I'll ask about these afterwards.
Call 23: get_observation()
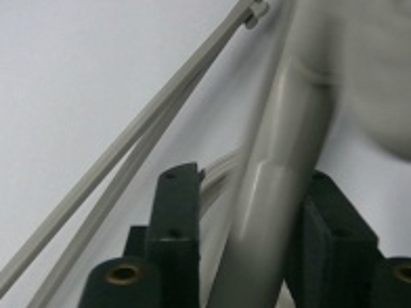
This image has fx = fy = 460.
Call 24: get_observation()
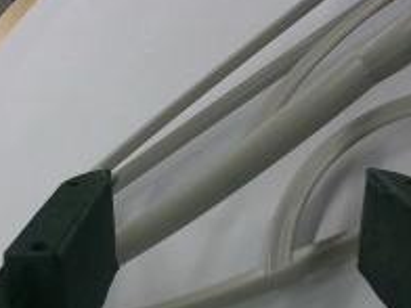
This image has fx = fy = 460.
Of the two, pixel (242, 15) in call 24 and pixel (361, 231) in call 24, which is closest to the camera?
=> pixel (361, 231) in call 24
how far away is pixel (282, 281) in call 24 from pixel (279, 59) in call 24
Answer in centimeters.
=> about 11.2 cm
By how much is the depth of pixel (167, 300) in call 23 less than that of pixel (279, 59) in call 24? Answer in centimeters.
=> 14.8 cm
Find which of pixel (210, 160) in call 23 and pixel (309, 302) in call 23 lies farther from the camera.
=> pixel (210, 160) in call 23
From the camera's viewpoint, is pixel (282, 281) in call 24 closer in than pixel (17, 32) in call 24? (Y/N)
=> Y
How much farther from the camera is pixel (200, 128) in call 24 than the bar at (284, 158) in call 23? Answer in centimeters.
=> 13.9 cm
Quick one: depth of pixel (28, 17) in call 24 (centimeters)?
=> about 42.6 cm
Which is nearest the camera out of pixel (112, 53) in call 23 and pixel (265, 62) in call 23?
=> pixel (265, 62) in call 23
